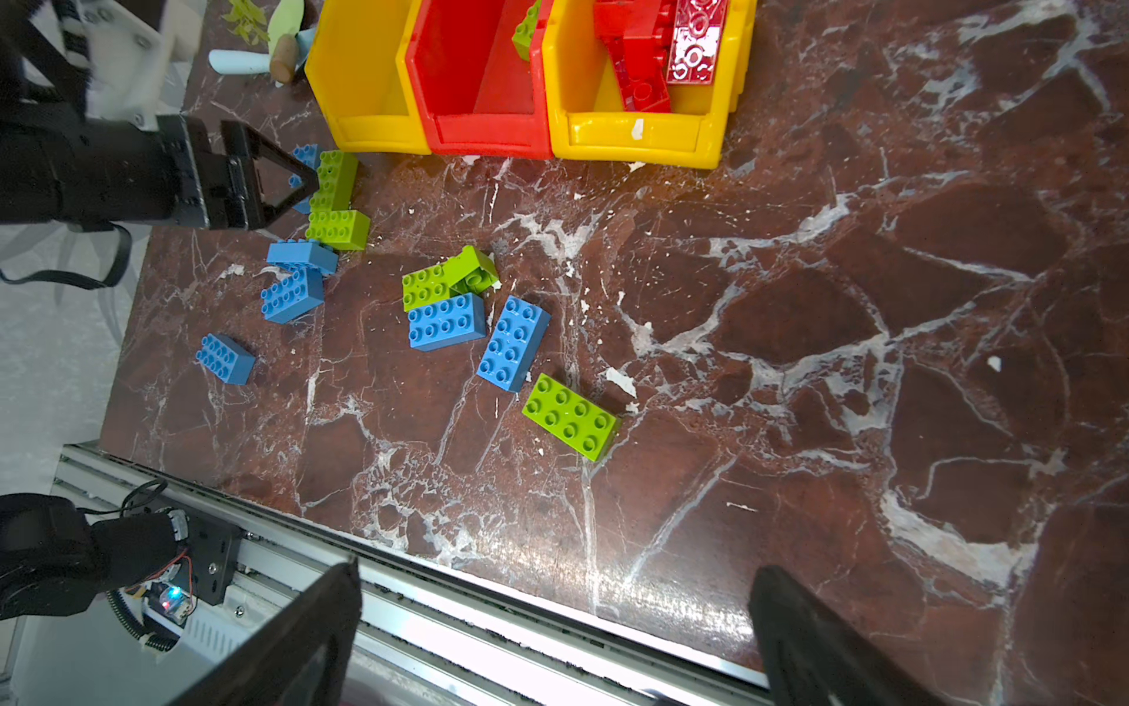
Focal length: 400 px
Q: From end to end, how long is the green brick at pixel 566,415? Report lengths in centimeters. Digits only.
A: 6.6
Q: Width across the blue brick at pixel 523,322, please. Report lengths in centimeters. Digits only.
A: 3.6
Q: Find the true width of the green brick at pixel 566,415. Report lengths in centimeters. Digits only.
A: 3.1
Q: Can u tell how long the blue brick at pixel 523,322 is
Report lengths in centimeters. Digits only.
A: 6.3
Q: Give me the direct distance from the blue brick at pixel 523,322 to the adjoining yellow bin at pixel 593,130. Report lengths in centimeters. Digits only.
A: 13.7
